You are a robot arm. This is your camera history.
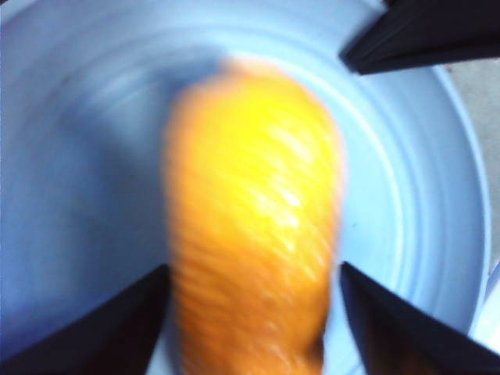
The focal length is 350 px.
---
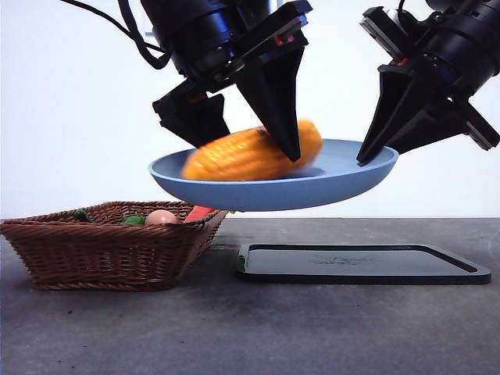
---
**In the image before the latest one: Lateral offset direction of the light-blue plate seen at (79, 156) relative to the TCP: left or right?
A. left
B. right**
A

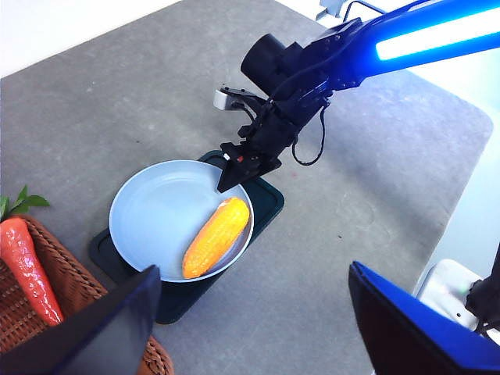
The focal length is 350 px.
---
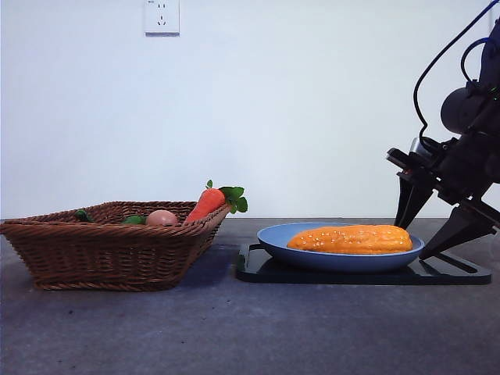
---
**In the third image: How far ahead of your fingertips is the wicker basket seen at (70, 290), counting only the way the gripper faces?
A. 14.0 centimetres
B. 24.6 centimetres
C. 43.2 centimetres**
B

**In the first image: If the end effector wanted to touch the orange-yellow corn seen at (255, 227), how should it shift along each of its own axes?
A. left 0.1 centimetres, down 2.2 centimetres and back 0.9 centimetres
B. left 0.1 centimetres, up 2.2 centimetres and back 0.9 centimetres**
B

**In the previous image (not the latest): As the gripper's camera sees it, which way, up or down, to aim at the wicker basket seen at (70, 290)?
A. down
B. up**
A

